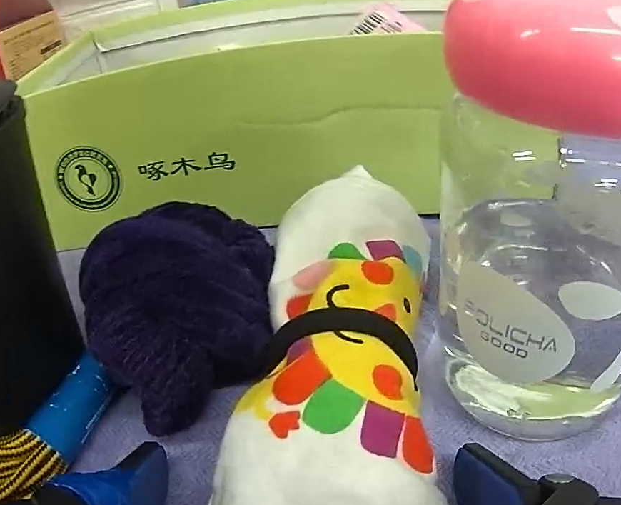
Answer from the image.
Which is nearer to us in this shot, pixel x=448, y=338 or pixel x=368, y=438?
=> Pixel x=368, y=438.
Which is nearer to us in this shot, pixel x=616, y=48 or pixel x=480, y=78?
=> Pixel x=616, y=48.
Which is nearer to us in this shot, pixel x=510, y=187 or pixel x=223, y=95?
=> Pixel x=510, y=187.
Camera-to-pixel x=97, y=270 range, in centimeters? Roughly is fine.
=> 15 cm.
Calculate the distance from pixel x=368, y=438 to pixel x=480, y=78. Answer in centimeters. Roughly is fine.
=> 8 cm.
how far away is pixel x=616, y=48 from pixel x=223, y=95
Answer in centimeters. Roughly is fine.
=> 16 cm.
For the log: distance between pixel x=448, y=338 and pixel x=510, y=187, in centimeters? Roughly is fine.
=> 6 cm.
